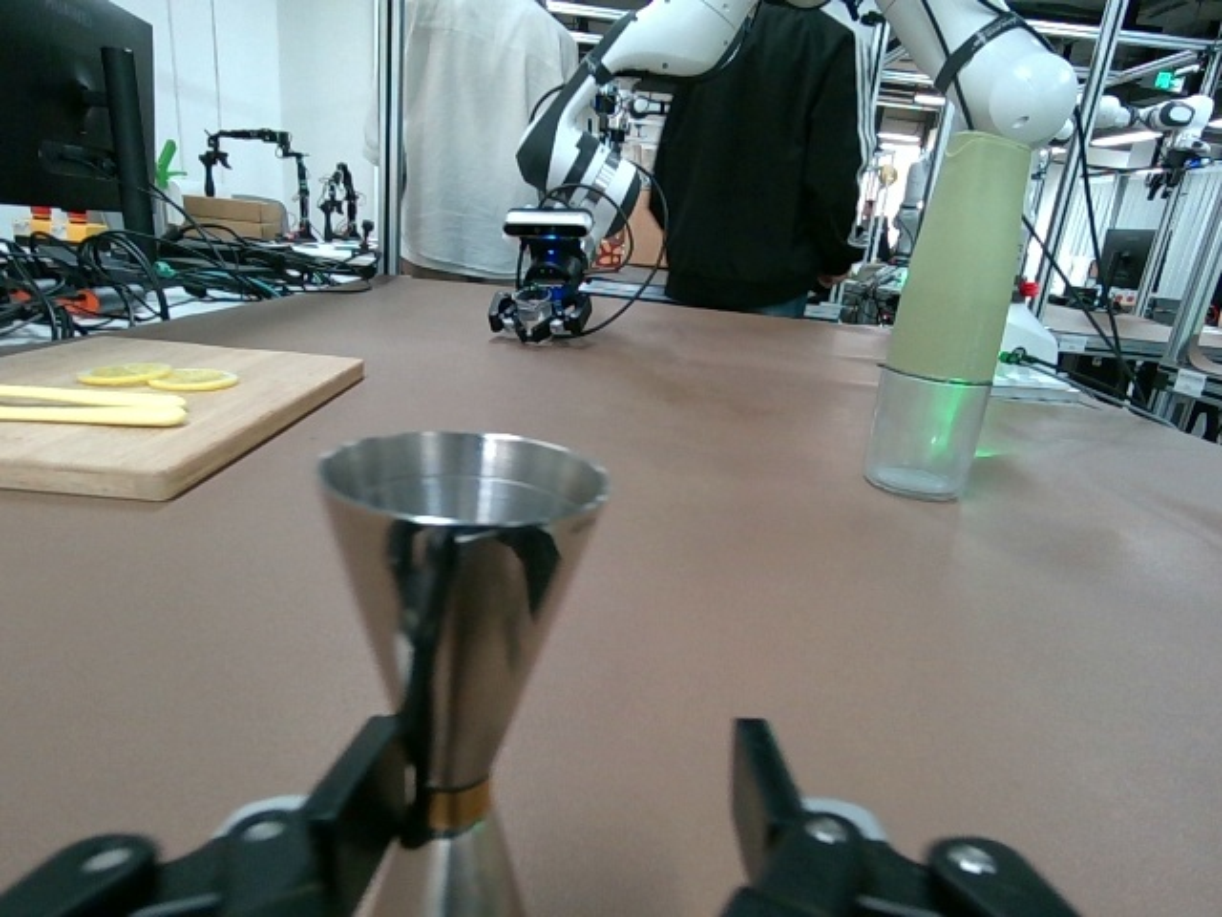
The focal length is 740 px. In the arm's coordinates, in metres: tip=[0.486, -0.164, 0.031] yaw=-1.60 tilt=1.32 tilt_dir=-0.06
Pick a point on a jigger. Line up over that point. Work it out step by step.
Jigger: at (464, 556)
Spot straight below the gripper: (560, 895)
Error right in the picture ~ -0.017 m
Error up in the picture ~ -0.040 m, after correcting for the viewing angle (in raw pixels, the point is above the landing spot)
Picture right, in the arm's axes = (cos(yaw), sin(yaw)) = (cos(-1.60), sin(-1.60)) = (-0.029, -1.000)
Picture up, in the arm's axes = (-sin(yaw), cos(yaw)) = (1.000, -0.029)
Move = error right * picture right + error up * picture up = -0.017 * (-0.029, -1.000) + (-0.040) * (1.000, -0.029) = (-0.040, 0.018) m
New position = tip + move = (0.486, -0.164) + (-0.040, 0.018) = (0.446, -0.146) m
Length of the move = sqrt((-0.040)**2 + 0.018**2) = 0.044 m
Lined up before moving (within 0.02 m)? 0.044 >= 0.02, so no
